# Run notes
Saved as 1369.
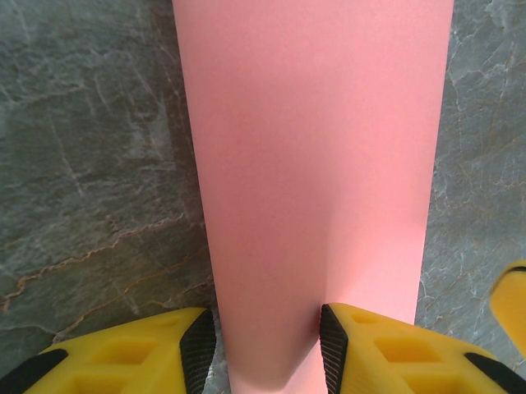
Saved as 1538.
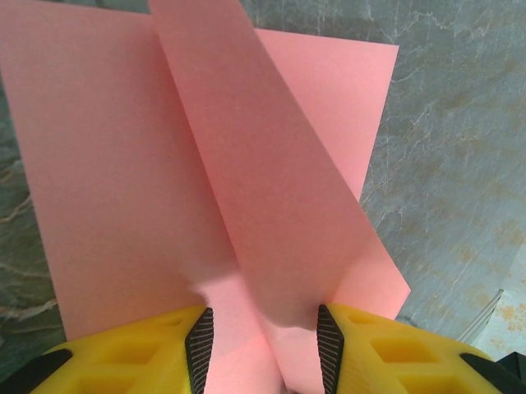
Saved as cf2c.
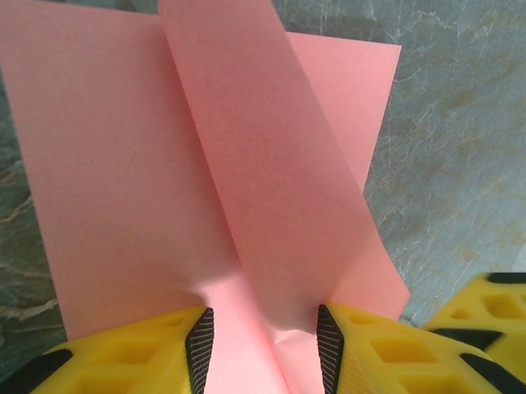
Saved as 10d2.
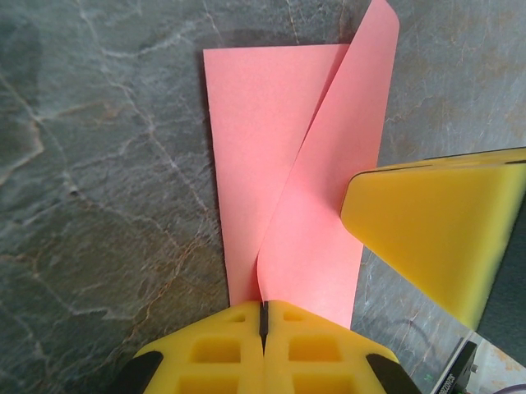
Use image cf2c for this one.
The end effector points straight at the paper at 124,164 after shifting 27 mm to the left and 51 mm up.
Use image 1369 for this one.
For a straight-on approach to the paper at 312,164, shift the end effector 12 mm to the right and 44 mm up.
